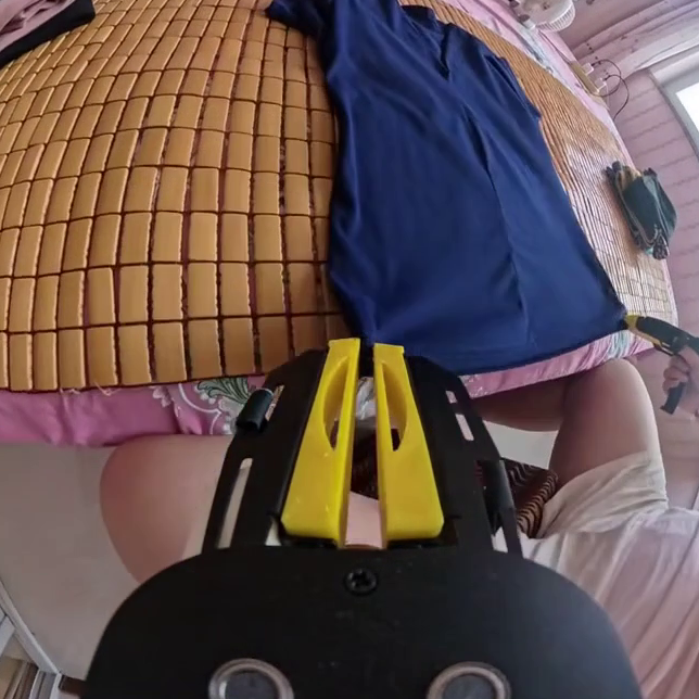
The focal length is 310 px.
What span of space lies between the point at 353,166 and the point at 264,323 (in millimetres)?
186

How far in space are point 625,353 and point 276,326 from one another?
88.0 centimetres

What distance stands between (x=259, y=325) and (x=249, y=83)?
0.28 m

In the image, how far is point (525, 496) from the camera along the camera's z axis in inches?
16.63

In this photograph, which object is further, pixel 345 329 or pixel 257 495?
pixel 345 329

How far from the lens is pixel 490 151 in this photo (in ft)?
1.27

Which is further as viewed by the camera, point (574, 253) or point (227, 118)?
point (574, 253)

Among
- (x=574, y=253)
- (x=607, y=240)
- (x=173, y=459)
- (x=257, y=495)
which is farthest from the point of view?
(x=607, y=240)

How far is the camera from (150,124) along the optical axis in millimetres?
211

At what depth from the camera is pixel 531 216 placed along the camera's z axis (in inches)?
16.08

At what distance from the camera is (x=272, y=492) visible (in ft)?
0.22

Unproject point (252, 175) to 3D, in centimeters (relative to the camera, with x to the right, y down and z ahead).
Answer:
(-9.5, -16.4, 25.7)

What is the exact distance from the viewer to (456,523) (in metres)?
0.06

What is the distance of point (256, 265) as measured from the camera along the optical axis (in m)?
0.25

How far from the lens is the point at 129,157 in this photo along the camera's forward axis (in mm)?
205

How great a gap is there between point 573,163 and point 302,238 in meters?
0.79

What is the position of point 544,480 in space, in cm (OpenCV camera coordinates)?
(33.4, 23.1, 43.9)

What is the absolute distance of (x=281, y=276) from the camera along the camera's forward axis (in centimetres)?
26.0

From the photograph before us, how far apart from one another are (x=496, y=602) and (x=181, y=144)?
35.2 cm

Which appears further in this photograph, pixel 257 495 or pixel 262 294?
pixel 262 294

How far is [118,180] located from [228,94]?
0.15 m

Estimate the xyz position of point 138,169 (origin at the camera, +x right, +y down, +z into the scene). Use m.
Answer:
(-0.192, -0.157, 0.209)

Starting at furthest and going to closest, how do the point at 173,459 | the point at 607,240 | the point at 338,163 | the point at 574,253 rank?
the point at 607,240 > the point at 574,253 > the point at 338,163 > the point at 173,459
